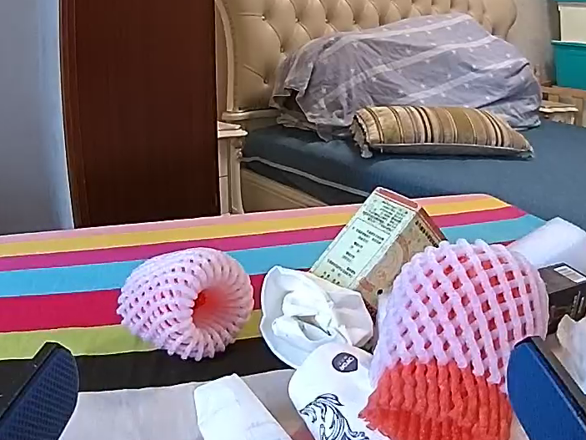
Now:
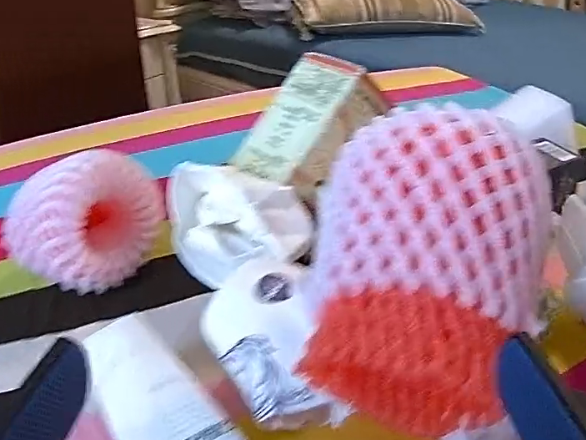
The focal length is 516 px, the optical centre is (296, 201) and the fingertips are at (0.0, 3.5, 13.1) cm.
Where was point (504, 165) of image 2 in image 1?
[513, 285]
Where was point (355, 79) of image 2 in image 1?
[414, 213]
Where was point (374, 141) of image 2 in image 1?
[425, 264]
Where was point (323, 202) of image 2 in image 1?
[384, 305]
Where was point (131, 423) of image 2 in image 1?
out of view
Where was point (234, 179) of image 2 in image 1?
[316, 284]
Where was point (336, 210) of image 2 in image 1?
[395, 309]
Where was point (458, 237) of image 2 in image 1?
[476, 331]
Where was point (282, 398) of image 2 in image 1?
[345, 438]
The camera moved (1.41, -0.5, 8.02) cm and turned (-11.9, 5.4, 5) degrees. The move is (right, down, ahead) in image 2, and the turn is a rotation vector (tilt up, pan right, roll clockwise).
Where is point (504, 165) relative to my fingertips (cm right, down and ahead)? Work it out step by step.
Match in image 1: (513, 285)
Lens distortion: too large to triangulate
Depth ≈ 15.7 cm
Right of the camera ≈ 6.7 cm
Down from the camera ≈ -1.1 cm
Offset = (right, down, depth) − fingertips = (6.7, -1.1, 15.7) − (0.0, 3.5, 13.1) = (6.7, -4.6, 2.6) cm
Between the fingers? no
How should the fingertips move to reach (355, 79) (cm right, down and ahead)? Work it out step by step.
Match in image 1: (414, 213)
Lens distortion: too large to triangulate
Depth ≈ 26.0 cm
Right of the camera = (x − centre x) × depth ÷ focal length = (355 − 296) × 26.0 ÷ 516 = 3.0 cm
Down from the camera = (y − centre y) × depth ÷ focal length = (79 − 201) × 26.0 ÷ 516 = -6.1 cm
Offset = (right, down, depth) − fingertips = (3.0, -6.1, 26.0) − (0.0, 3.5, 13.1) = (3.0, -9.6, 12.9) cm
Between the fingers? no
